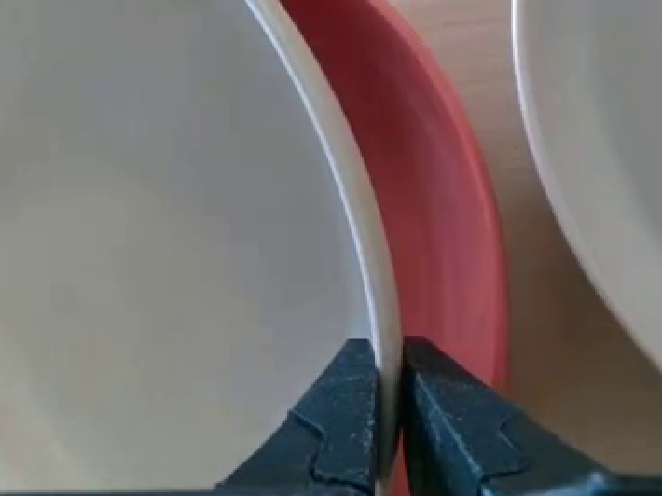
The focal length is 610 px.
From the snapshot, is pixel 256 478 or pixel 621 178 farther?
pixel 621 178

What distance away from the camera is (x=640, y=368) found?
0.136m

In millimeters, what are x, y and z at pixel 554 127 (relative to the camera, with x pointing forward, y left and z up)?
(123, -45, 24)

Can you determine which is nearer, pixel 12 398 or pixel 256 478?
pixel 256 478

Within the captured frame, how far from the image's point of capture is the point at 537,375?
148 mm

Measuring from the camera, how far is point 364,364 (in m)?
0.091

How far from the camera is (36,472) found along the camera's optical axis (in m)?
0.181

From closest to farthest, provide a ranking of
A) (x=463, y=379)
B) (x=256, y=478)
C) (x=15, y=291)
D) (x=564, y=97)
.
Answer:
(x=256, y=478) → (x=463, y=379) → (x=564, y=97) → (x=15, y=291)

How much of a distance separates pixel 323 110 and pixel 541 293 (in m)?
0.084

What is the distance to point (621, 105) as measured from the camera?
130 millimetres

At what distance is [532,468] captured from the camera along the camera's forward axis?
0.060 meters

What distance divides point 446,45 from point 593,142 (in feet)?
0.168

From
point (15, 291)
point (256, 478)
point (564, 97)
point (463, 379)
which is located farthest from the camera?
point (15, 291)

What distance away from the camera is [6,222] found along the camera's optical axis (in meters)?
0.185

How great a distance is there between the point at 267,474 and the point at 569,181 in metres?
0.089

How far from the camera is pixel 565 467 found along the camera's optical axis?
0.061m

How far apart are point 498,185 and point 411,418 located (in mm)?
84

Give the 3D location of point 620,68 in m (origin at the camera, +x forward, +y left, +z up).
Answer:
(0.130, -0.062, 0.039)

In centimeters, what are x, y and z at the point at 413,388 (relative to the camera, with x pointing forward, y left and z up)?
(8.4, -1.2, -2.0)

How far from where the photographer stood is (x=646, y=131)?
0.131 meters

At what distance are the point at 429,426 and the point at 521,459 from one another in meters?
0.016

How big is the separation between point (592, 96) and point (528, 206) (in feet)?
0.101

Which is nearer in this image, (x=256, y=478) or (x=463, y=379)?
(x=256, y=478)
